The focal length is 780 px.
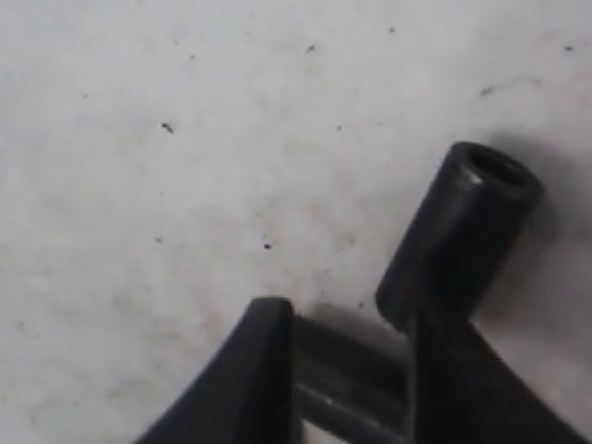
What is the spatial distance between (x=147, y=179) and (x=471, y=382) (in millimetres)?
116

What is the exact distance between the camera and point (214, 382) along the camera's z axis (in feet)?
0.30

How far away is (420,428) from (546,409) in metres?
0.03

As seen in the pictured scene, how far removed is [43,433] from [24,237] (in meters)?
0.06

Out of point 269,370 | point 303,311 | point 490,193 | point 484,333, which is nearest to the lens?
point 269,370

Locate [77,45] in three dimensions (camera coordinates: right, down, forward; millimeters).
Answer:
(-53, -43, 190)

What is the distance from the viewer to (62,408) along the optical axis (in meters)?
0.22

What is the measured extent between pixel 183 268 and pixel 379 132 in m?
0.06

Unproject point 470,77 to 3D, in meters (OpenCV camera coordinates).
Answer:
(0.032, -0.027, 0.142)

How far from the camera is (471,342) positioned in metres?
0.10

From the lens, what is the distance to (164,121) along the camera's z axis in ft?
0.60

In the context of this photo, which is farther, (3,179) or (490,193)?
(3,179)

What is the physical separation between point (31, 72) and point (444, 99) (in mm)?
110

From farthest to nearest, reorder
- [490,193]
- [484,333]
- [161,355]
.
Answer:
[161,355], [484,333], [490,193]

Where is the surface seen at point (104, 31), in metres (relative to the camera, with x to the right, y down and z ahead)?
(-0.045, -0.045, 0.185)

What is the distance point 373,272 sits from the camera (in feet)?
0.54

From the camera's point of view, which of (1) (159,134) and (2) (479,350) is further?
(1) (159,134)

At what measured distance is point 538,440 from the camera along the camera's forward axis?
3.13 inches

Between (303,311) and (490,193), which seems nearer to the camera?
(490,193)

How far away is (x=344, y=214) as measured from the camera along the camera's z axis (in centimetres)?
16.3

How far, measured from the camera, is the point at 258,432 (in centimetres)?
8.5

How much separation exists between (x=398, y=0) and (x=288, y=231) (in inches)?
2.19

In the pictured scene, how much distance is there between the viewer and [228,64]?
0.554 feet
